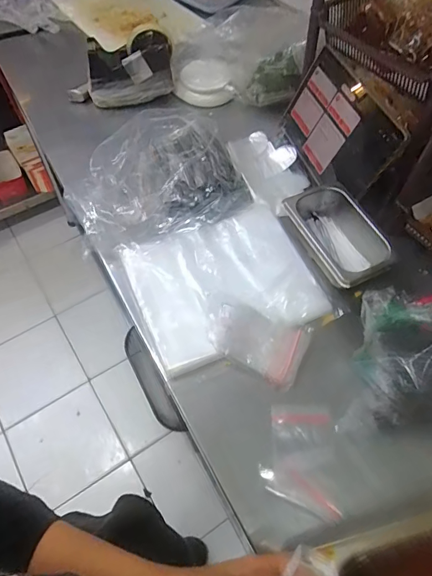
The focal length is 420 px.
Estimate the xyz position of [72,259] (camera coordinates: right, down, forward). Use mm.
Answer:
(-624, -124, 1814)

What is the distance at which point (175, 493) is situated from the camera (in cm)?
131.7

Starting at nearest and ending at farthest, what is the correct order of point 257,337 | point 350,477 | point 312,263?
point 350,477 < point 257,337 < point 312,263

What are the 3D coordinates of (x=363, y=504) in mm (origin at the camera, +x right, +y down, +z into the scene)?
(177, 260, 502)

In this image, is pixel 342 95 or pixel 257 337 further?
pixel 342 95

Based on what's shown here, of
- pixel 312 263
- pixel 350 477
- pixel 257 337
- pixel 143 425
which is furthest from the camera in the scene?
pixel 143 425

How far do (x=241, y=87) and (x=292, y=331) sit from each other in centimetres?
55.2

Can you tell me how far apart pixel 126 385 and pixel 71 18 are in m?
1.118

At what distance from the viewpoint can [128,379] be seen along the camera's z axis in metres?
1.504

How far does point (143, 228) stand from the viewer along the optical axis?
675 millimetres

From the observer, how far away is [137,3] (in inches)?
41.40

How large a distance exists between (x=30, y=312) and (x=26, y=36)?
1.034 m

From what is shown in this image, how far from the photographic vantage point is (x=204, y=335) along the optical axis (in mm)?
574

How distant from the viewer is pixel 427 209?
0.676 m

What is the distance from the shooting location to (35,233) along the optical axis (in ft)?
6.225

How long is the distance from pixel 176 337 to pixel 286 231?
0.260m

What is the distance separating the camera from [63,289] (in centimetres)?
174.2

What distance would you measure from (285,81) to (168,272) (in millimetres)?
477

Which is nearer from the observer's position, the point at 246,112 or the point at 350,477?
the point at 350,477

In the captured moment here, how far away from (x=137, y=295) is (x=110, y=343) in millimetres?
1025

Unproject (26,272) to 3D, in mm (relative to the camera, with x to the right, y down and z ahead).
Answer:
(-817, -66, 1799)

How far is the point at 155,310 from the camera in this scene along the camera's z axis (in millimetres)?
596
